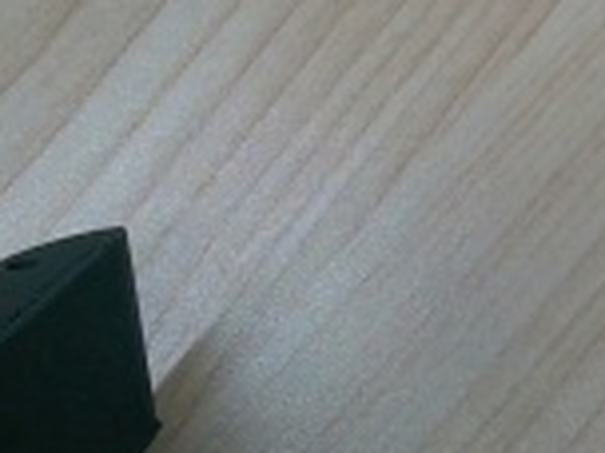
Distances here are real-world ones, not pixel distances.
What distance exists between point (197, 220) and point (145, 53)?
0.089ft

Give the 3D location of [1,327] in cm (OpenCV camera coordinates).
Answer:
(-2.3, 0.8, 7.4)

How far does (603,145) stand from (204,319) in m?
0.053

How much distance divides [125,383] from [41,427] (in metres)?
0.012

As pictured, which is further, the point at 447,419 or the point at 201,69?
the point at 201,69

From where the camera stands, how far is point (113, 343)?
0.087 m

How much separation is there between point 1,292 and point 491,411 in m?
0.050

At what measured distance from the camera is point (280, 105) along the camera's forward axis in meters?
0.117

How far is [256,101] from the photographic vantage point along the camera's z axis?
118 millimetres

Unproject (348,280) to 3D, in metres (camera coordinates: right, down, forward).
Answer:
(0.006, 0.006, 0.104)

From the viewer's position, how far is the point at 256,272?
107 mm

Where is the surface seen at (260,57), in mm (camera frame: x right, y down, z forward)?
(-5, -23, 121)

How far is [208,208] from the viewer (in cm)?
11.2

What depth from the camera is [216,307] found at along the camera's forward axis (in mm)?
106

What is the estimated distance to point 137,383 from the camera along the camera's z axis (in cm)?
9.0

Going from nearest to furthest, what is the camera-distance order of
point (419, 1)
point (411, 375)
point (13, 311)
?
point (13, 311)
point (411, 375)
point (419, 1)

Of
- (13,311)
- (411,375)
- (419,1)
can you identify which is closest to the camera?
(13,311)

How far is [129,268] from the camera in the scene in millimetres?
90

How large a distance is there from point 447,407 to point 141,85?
0.197 feet

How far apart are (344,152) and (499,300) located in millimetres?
28

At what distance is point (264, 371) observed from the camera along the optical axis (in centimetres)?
10.1

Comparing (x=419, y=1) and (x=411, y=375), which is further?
(x=419, y=1)
